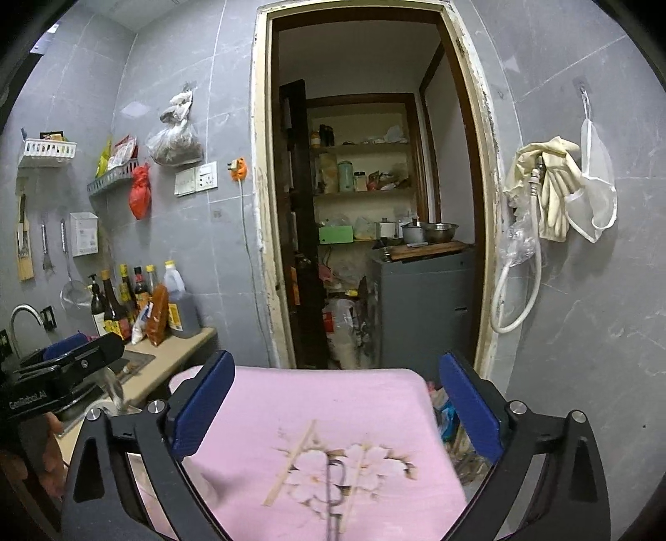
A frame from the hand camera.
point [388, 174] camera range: 1.90 metres
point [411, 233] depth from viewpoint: 1.34 metres
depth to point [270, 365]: 0.83 metres
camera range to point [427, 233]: 1.24 metres
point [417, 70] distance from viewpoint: 1.31 metres
